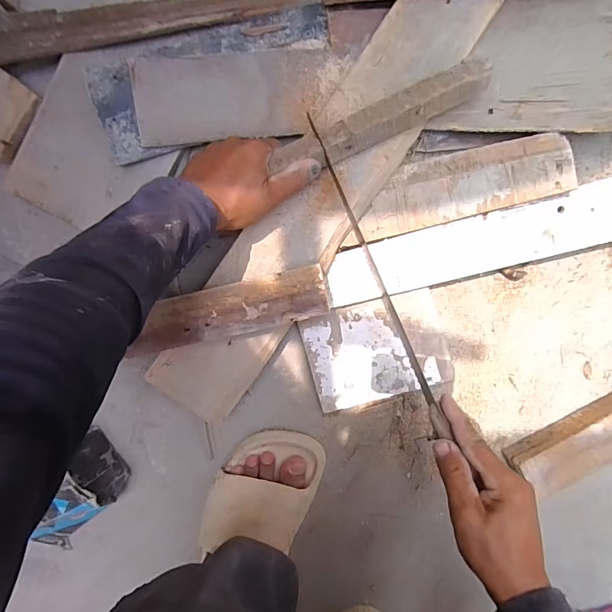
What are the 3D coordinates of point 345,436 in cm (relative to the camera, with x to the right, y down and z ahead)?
(5.2, 17.1, 53.3)

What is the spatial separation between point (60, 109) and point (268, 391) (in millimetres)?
402

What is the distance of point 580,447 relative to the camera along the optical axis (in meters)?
0.490

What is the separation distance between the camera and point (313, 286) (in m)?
0.423

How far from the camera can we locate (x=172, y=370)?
1.611 ft

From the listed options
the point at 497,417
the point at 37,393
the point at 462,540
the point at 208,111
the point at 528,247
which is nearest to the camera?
the point at 37,393

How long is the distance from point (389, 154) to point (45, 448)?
397 mm

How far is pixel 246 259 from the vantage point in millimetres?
463

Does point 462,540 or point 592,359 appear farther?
point 592,359

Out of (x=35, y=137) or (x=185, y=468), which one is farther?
(x=185, y=468)

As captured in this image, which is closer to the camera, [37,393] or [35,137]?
[37,393]

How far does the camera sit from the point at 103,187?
1.545ft

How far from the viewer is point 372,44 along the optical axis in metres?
0.426

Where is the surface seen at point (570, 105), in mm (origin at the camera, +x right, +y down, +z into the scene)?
(285, -216, 437)

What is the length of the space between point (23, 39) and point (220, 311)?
0.343 meters

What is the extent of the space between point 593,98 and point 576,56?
4.9 centimetres

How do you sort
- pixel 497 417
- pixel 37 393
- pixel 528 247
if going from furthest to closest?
pixel 497 417
pixel 528 247
pixel 37 393

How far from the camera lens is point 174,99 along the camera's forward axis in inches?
16.70

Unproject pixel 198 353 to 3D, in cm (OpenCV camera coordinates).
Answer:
(-12.9, 5.7, 48.7)

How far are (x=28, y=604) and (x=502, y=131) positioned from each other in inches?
33.14

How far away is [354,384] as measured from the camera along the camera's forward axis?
51.0 cm

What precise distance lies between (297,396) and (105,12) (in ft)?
1.564

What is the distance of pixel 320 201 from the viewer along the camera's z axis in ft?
1.479
